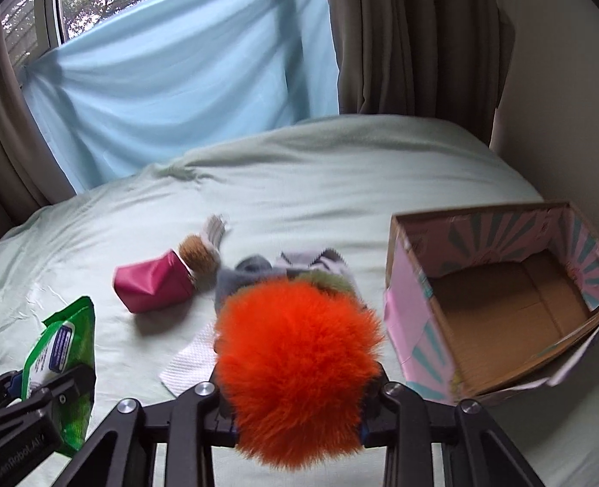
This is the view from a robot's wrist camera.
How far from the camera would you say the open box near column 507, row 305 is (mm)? about 242 mm
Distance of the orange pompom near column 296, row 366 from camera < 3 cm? no
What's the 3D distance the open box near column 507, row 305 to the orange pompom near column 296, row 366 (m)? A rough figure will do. about 0.31 m
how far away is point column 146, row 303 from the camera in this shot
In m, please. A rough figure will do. about 0.29 m
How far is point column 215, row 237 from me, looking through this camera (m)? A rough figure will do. about 0.38 m
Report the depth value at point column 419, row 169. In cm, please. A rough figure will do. about 48 cm
